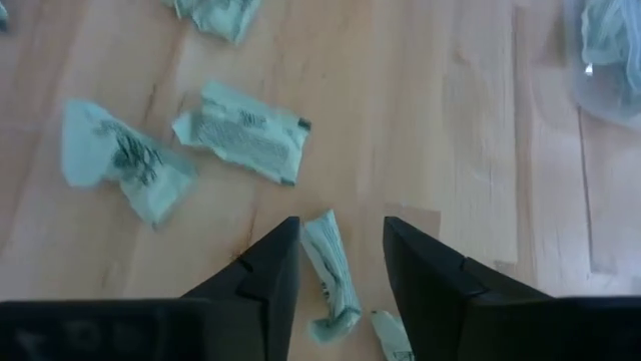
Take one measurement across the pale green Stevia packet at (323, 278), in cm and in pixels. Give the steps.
True size ≈ 4.9 cm
Edges: (308, 222), (340, 337)
Size in pixels = sqrt((340 - 308)^2 + (337 - 222)^2) = 119 px
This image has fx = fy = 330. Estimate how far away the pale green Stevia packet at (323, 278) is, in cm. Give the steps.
Depth = focal length * true size / size in pixels = 330 * 4.9 / 119 = 13.6 cm
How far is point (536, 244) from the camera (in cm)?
16.6
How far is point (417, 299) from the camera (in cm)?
8.3
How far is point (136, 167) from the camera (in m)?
0.13
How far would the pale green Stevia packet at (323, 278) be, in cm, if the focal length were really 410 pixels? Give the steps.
Depth = focal length * true size / size in pixels = 410 * 4.9 / 119 = 16.9 cm
